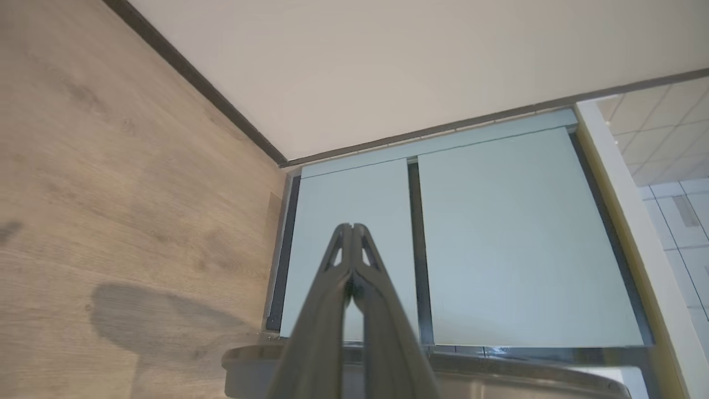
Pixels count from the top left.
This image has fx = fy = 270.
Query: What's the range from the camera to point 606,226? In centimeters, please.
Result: 53.1 cm
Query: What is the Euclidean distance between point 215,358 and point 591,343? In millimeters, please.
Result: 769 mm
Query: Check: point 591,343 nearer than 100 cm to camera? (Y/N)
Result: Y
